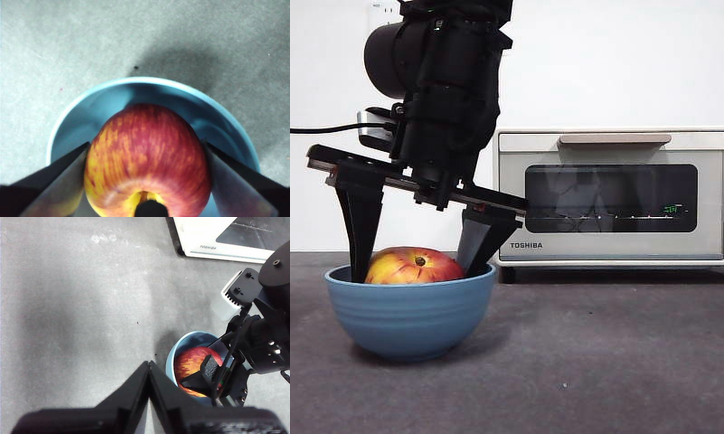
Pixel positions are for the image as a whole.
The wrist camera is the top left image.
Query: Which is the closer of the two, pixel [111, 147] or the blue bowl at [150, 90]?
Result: pixel [111, 147]
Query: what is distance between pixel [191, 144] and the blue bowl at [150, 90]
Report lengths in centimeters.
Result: 5.1 cm
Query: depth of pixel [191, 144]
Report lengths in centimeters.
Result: 10.5 cm
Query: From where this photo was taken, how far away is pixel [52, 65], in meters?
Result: 0.170 m
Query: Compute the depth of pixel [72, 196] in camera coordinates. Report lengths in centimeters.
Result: 10.1 cm
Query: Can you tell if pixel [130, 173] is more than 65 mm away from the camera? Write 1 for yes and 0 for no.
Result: 1
